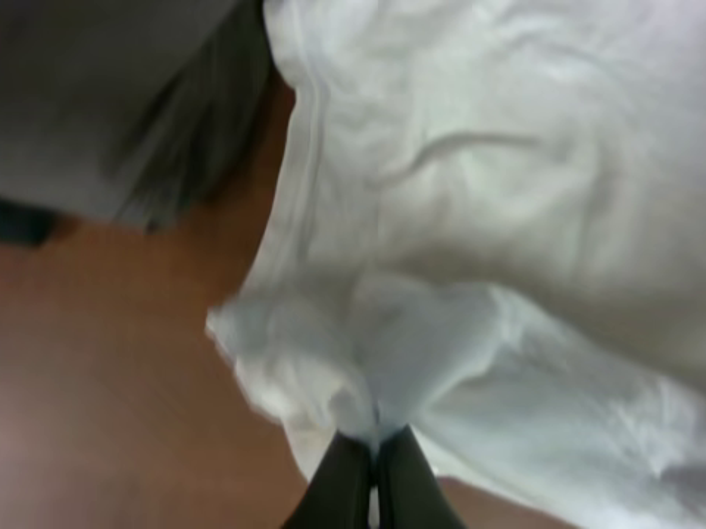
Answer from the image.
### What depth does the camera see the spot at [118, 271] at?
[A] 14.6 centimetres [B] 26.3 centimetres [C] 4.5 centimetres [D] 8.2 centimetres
[B]

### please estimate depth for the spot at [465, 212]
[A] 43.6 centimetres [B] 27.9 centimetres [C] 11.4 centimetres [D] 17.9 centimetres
[B]

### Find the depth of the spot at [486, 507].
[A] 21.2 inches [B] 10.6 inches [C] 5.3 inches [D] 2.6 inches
[B]

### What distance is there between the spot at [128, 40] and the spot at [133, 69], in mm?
13 millimetres.

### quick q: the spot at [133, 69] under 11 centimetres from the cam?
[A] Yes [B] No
[B]

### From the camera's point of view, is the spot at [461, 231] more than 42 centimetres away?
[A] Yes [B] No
[B]

